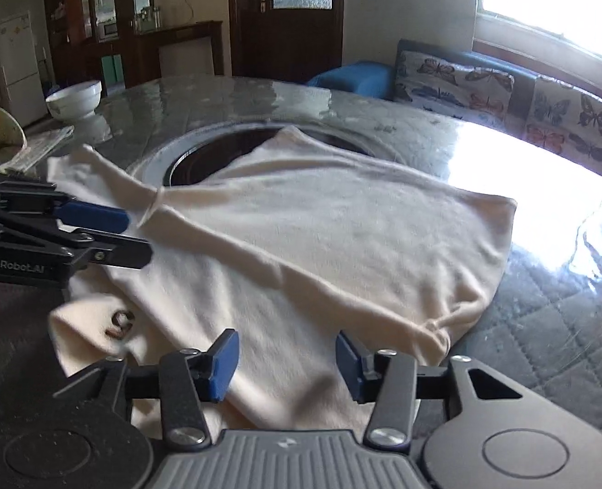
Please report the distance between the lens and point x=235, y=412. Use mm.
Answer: 145 millimeters
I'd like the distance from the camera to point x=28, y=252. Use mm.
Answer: 119 millimeters
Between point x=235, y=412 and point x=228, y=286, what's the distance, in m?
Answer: 0.087 meters
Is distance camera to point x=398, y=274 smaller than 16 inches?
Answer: yes
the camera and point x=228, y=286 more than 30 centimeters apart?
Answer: no
